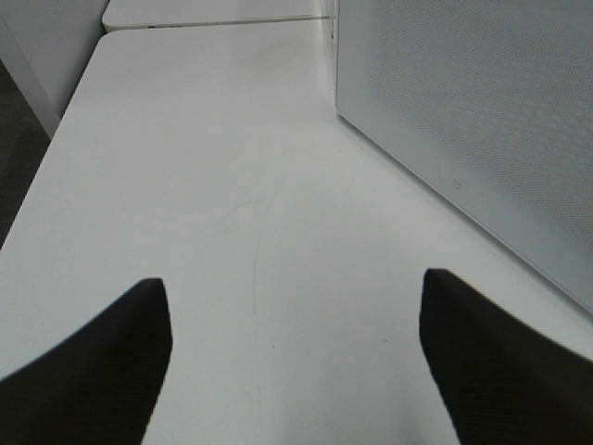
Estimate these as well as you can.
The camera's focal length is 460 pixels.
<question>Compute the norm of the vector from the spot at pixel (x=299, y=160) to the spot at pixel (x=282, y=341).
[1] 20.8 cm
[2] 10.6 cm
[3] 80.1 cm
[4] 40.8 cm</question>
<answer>[1] 20.8 cm</answer>
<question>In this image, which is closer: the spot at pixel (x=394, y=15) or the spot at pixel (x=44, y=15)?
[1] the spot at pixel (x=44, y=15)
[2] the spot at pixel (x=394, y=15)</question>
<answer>[2] the spot at pixel (x=394, y=15)</answer>
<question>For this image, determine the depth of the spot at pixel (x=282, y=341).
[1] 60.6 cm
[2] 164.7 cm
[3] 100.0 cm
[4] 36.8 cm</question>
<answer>[4] 36.8 cm</answer>
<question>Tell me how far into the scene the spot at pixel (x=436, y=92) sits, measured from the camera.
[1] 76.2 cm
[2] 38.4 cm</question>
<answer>[2] 38.4 cm</answer>
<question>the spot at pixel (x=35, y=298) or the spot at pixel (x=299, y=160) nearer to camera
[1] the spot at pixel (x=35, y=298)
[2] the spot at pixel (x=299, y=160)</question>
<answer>[1] the spot at pixel (x=35, y=298)</answer>
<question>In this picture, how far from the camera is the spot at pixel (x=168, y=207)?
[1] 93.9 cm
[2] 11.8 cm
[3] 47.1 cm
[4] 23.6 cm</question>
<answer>[3] 47.1 cm</answer>
